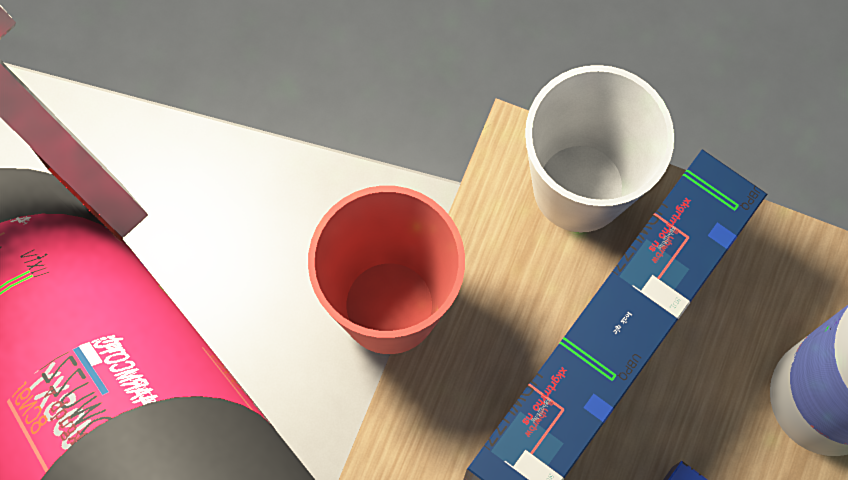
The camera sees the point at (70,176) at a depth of 43.0 cm.
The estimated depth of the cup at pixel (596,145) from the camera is 75.4 cm.
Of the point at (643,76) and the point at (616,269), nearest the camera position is the point at (616,269).
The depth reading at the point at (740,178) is 67.3 cm.
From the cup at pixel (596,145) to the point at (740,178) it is 10.1 cm.
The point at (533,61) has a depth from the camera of 148.5 cm.
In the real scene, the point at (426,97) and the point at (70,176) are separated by 105.6 cm, point to point.
